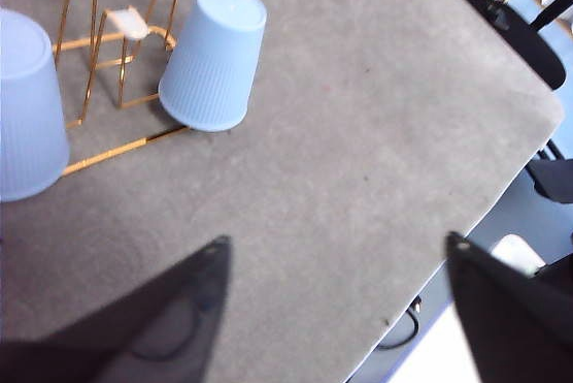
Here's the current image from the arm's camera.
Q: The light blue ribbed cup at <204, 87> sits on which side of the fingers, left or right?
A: Left, no doubt.
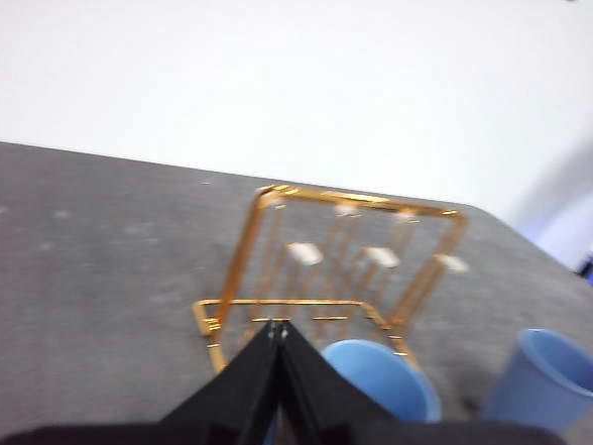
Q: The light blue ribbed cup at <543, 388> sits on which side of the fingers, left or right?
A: Right, no doubt.
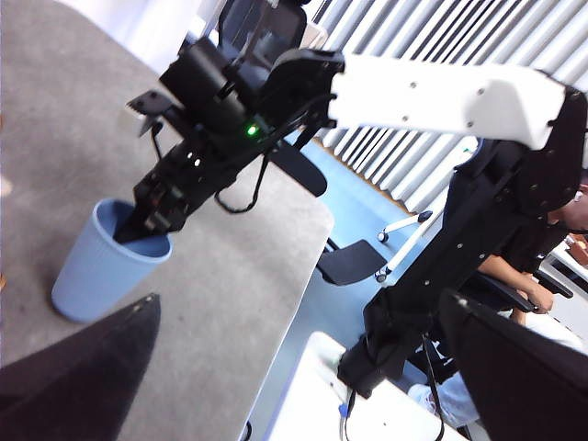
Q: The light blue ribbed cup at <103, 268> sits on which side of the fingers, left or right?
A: Left, no doubt.
